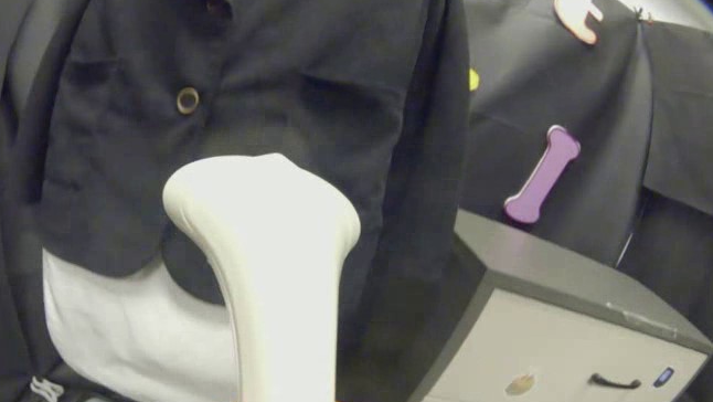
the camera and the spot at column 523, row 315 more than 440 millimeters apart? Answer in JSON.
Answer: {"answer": false}
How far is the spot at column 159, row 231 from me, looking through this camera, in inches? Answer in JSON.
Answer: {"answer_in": 10.7}
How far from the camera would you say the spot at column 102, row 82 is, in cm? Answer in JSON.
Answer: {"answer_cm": 26.8}
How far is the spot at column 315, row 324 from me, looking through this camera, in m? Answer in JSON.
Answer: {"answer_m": 0.117}
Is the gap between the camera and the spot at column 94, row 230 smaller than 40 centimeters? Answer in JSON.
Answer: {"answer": true}
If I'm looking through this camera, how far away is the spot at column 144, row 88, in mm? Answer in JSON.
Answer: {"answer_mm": 274}
